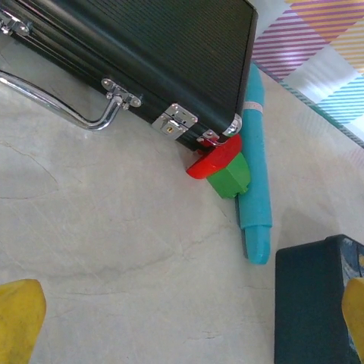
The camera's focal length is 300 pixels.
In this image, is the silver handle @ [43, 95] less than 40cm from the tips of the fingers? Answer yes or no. yes
